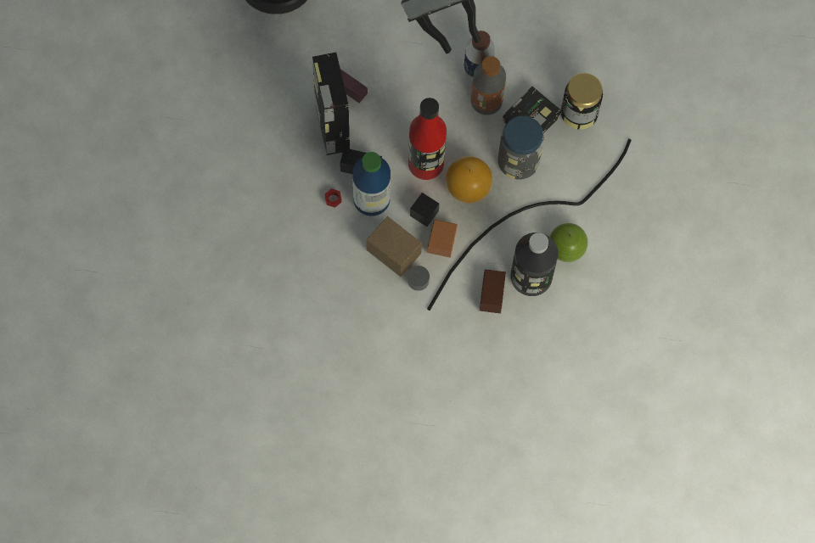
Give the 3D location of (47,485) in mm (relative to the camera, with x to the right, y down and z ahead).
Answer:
(-569, 338, 3253)

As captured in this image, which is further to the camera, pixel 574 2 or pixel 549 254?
pixel 574 2

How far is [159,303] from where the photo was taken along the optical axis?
3358mm

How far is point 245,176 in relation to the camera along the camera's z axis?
3435 mm

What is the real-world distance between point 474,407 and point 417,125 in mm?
461

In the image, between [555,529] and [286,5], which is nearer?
[555,529]

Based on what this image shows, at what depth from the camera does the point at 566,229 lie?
3.350 m

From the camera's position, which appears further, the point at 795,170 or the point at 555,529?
the point at 795,170

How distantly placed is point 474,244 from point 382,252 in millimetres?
161

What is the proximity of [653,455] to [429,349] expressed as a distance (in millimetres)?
396

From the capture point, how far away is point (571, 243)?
334.2cm

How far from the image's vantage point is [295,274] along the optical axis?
337.8 centimetres

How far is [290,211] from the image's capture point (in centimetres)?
341.5

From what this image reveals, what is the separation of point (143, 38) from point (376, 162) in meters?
0.523

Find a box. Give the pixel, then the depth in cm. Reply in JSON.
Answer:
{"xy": [394, 246], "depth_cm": 334.1}

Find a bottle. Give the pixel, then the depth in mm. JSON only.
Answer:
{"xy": [534, 264], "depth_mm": 3255}

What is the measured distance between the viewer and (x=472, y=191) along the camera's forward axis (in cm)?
336.8

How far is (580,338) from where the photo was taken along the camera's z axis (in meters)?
3.348

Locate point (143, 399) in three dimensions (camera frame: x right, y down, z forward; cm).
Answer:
(-42.4, 20.5, 330.3)
